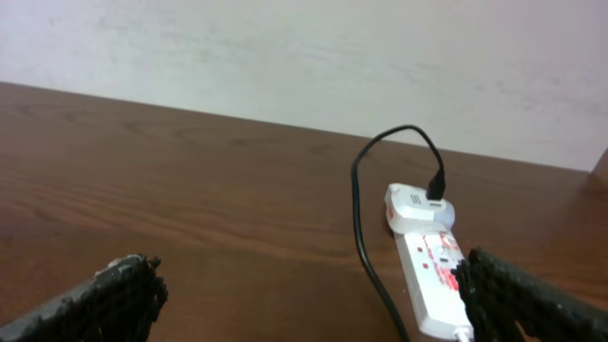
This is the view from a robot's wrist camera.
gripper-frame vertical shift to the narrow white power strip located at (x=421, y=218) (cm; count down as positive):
11.9
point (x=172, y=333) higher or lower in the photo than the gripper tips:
lower
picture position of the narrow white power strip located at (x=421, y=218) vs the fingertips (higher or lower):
higher
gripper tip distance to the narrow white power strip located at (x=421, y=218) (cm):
28.1
